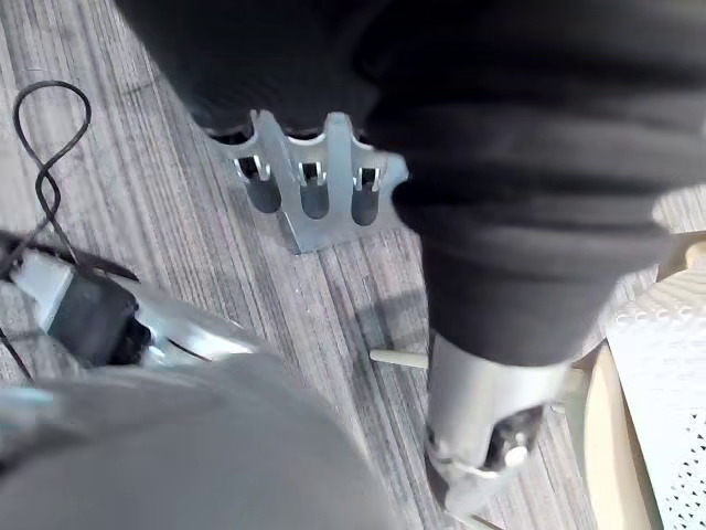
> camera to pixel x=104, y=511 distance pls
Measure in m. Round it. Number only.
0.12
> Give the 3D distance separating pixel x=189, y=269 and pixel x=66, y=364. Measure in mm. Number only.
208
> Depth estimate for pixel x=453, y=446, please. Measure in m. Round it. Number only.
0.08
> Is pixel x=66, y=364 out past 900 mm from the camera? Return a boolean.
False
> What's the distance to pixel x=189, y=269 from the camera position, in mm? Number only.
561
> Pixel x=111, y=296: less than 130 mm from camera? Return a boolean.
False
